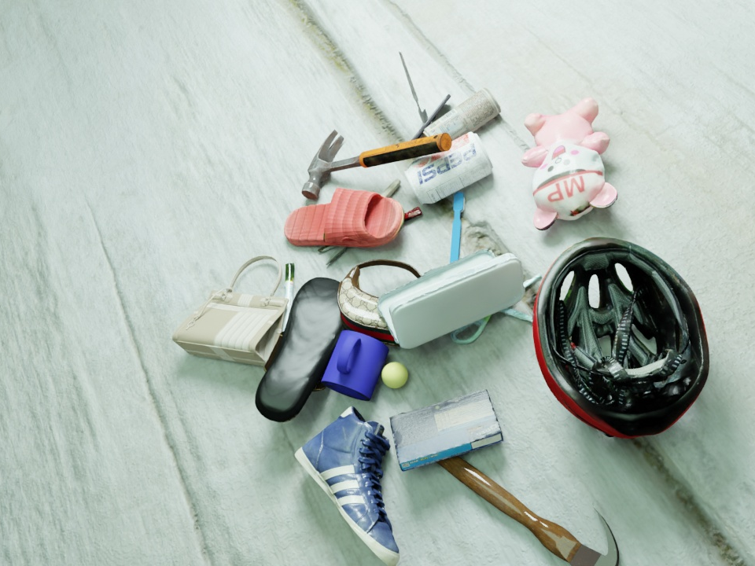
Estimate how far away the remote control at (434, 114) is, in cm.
130.4
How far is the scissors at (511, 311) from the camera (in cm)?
111.8
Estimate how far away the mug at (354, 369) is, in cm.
109.0
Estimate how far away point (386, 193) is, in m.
1.249
